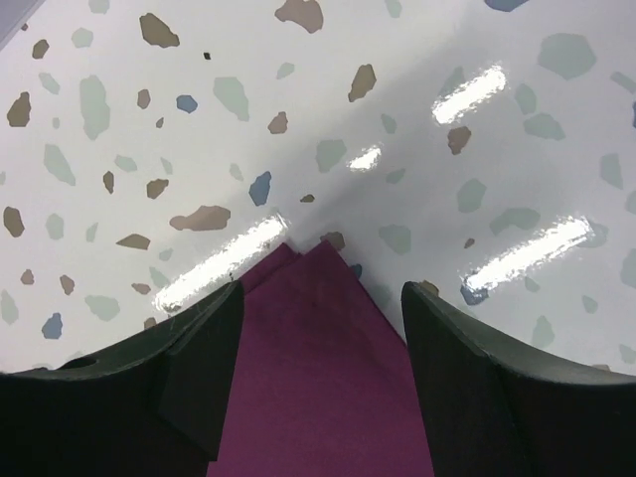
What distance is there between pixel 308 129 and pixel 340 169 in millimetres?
21

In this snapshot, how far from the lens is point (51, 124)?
0.185 meters

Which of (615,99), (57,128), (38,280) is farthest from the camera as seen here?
(38,280)

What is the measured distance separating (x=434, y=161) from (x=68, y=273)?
19.3 centimetres

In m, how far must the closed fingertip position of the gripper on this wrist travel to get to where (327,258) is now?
0.028

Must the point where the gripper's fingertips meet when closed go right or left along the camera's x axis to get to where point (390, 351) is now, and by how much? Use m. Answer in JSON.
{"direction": "right", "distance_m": 0.032}

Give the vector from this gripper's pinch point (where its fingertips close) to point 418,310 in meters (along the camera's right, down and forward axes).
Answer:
(0.031, 0.003, -0.023)

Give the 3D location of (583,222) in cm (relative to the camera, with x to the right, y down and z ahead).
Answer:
(10.4, -0.9, 15.6)

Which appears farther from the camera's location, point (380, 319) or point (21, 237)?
point (21, 237)

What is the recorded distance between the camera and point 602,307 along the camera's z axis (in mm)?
163

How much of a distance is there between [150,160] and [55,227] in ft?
0.221

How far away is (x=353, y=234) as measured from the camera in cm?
17.3

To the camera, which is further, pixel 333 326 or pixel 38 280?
pixel 38 280

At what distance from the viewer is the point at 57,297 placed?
0.686 ft

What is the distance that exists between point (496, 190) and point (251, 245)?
0.359 ft

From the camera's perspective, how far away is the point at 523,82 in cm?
14.8

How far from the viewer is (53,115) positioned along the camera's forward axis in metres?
0.184

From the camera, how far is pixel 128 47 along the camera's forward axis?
0.170 metres

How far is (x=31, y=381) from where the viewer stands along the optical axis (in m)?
0.042

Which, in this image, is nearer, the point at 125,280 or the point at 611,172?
the point at 611,172

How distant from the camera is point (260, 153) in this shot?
171 mm

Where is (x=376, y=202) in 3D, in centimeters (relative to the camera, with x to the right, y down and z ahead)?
(2.2, -1.8, 16.8)

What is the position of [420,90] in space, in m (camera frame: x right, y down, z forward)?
(0.038, -0.061, 0.155)

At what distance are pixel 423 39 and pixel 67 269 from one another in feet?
0.671

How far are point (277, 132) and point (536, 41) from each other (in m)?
0.106

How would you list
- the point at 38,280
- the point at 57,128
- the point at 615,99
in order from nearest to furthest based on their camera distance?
the point at 615,99 < the point at 57,128 < the point at 38,280

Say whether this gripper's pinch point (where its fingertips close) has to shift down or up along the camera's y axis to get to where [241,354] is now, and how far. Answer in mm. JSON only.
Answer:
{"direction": "down", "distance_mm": 38}
